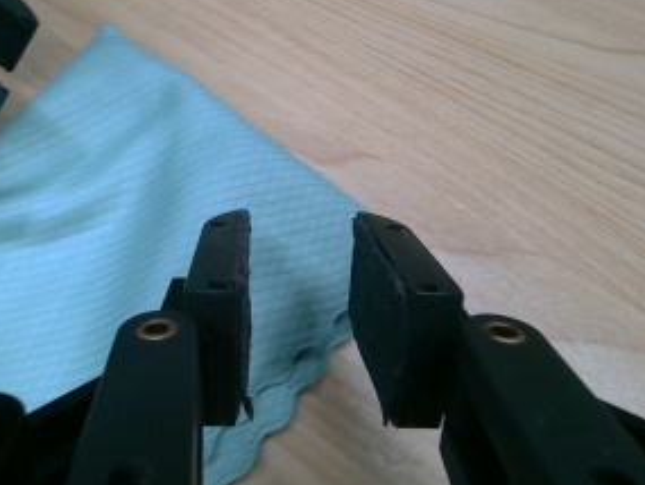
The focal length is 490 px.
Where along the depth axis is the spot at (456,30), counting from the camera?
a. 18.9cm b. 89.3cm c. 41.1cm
a
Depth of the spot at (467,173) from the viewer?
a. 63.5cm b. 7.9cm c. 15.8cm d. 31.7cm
c
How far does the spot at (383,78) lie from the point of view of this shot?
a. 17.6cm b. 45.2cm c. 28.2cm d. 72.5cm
a
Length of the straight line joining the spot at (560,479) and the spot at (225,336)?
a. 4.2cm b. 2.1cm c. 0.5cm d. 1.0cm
a
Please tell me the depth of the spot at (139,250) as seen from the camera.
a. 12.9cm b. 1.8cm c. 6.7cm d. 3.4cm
a
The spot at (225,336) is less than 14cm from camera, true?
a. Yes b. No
a
